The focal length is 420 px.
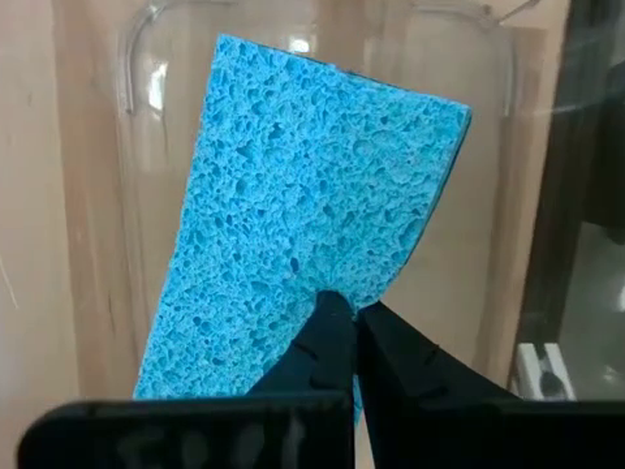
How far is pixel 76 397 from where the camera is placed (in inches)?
7.04

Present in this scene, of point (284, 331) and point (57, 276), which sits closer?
point (284, 331)

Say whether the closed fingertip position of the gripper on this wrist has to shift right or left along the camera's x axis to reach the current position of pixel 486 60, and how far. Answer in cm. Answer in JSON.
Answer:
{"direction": "right", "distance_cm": 6.0}

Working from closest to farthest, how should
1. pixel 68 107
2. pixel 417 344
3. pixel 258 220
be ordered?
pixel 417 344
pixel 258 220
pixel 68 107

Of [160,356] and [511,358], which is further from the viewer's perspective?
[511,358]

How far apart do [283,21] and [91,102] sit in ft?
0.25

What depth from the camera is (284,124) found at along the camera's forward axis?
0.11 m

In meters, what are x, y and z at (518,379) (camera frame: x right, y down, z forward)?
(0.104, 0.073, 0.209)

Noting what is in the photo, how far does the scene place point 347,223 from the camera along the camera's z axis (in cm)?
10.7

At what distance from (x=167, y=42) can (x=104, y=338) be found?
12.0cm

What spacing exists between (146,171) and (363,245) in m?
0.10

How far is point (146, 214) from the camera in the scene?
16.6cm

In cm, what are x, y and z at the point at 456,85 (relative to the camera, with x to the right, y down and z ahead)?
(5.9, -6.1, 17.1)

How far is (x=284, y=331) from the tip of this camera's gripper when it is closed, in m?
0.02

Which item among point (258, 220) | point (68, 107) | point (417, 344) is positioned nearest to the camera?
point (417, 344)

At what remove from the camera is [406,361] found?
0.07m

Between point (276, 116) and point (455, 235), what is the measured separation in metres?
0.11

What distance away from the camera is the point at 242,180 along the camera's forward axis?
0.11 meters

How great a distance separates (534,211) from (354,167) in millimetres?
124

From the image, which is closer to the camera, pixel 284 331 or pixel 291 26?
pixel 284 331

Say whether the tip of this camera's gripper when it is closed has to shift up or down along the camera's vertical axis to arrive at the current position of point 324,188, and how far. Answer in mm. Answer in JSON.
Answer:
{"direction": "up", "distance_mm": 32}

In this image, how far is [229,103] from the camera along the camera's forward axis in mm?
109

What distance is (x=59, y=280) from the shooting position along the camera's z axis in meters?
0.17

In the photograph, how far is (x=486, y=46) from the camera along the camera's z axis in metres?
0.17

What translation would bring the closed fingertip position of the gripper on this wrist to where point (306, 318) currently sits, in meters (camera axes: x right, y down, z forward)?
(-0.013, 0.002, 0.002)

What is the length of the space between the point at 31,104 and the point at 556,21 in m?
0.21

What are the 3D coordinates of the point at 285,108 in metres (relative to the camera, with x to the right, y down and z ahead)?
(-0.007, -0.031, 0.106)
